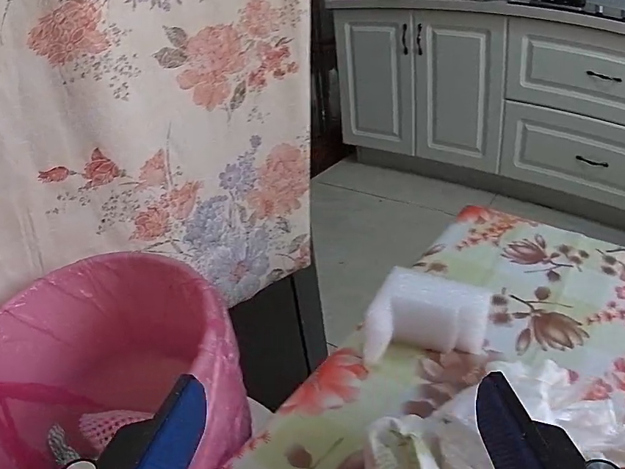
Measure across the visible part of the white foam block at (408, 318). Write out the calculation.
Actual size: about 9.3 cm
Endpoints: (366, 313), (485, 329)
Apparent size = sqrt((485 - 366)^2 + (329 - 313)^2) = 120 px
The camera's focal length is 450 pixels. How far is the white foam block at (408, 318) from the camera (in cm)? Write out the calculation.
Distance from the camera = focal length * actual size / apparent size = 450 * 9.3 / 120 = 34.9 cm
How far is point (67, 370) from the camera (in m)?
0.390
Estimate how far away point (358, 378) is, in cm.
34.4
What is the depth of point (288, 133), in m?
0.666
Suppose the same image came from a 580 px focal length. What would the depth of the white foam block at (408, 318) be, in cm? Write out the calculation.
Distance from the camera = focal length * actual size / apparent size = 580 * 9.3 / 120 = 45.0 cm
